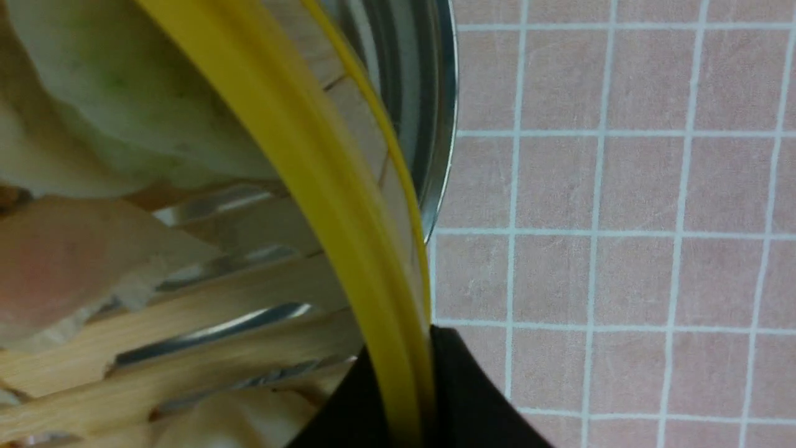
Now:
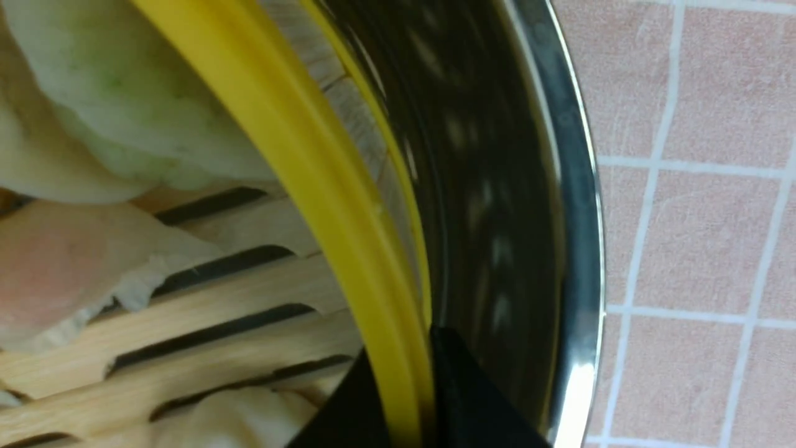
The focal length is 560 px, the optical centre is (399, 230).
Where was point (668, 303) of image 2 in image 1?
[538, 124]
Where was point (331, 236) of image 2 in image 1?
moved
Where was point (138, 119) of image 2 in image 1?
moved
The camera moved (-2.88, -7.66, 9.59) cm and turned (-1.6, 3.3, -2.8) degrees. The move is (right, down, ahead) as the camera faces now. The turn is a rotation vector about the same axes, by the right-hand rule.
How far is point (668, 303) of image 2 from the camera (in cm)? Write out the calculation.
Same point in image 1: (538, 124)
Lens distortion: small
Corrected for the turn = (538, 124) rotated by (1.6, -3.3, 2.8) degrees = (510, 115)
Parallax in y = 115 - 303 = -188 px
Pixels from centre = 115 - 230 = -115 px
Depth = (focal length * move down - pixels from centre * move ahead) / parallax = (560 * (-7.66) - (-115) * 9.59) / (-188) = (-4289.6 - (-1102.85)) / (-188) = -3186.75 / (-188) = 17.0 cm
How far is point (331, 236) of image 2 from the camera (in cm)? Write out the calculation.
Same point in image 1: it moved, so can't triangulate
Estimated depth: about 6.7 cm
